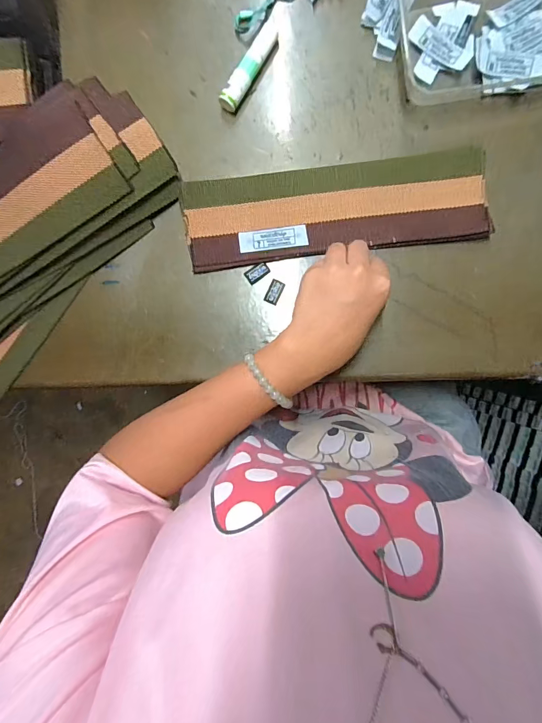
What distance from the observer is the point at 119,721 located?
164 millimetres

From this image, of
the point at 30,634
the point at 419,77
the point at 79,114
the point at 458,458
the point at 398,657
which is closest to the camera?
the point at 398,657

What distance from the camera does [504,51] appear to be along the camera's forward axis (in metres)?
0.34

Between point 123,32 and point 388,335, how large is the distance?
39.7cm

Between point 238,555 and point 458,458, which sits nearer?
point 238,555

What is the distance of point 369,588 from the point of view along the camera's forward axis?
8.04 inches

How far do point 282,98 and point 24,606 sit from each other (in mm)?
452

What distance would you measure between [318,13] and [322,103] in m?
0.08

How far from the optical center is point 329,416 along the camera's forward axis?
0.45 meters

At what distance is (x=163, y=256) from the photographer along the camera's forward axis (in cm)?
37.8

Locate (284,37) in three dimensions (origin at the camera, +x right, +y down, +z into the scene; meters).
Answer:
(0.013, -0.311, 0.364)

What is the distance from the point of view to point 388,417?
18.45 inches

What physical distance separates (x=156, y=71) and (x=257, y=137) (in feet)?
0.39

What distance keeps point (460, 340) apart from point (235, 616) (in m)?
0.31

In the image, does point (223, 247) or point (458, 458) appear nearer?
point (223, 247)

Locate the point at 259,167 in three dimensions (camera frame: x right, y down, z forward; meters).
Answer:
(-0.012, -0.191, 0.373)

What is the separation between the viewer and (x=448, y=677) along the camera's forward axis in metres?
0.17

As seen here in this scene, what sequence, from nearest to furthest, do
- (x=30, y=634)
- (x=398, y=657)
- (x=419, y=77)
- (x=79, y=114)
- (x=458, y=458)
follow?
(x=398, y=657) < (x=30, y=634) < (x=79, y=114) < (x=419, y=77) < (x=458, y=458)

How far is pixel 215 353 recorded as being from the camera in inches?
15.00

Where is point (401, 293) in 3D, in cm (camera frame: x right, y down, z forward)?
(12.6, -6.6, 36.7)

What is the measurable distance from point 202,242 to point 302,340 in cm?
15.3

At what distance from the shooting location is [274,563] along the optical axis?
0.677ft

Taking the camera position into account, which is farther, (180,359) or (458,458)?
(458,458)
